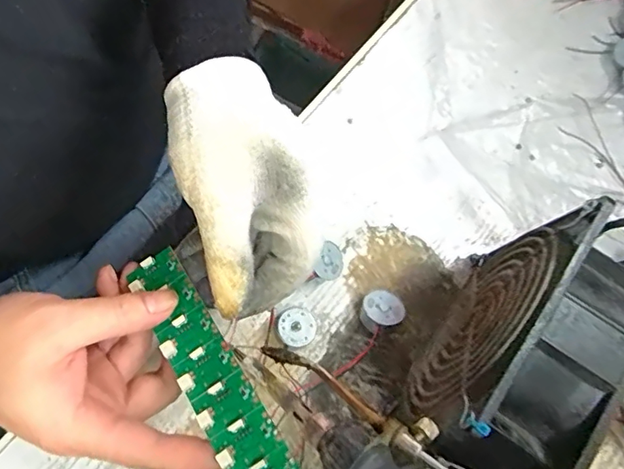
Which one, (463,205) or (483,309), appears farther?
(463,205)

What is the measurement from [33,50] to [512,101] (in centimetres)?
31.8

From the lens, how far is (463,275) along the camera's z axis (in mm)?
346

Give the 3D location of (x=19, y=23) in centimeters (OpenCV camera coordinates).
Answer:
(-16.0, -11.6, 25.3)

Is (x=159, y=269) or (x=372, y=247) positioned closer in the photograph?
(x=159, y=269)

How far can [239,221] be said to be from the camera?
0.24 m

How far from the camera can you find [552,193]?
36.1 centimetres

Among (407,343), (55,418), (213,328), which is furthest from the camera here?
(407,343)

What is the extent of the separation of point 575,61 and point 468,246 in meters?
0.16

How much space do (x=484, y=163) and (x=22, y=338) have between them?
30.0 cm

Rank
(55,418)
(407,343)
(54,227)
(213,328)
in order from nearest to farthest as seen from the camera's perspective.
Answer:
(55,418), (213,328), (407,343), (54,227)

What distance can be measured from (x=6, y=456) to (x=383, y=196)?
0.930 feet

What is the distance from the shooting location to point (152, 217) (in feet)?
1.42

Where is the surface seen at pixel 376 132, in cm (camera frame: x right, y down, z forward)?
(4.2, -7.0, 36.1)

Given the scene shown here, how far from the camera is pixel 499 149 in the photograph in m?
0.37

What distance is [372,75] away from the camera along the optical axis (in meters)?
0.37

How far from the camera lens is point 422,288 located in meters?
0.34

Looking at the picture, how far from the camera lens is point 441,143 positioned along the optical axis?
0.36 meters

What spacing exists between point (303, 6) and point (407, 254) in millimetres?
426

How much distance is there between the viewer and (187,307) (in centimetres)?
26.4

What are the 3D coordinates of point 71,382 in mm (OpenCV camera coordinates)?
(-114, 70, 227)

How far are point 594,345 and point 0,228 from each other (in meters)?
0.36
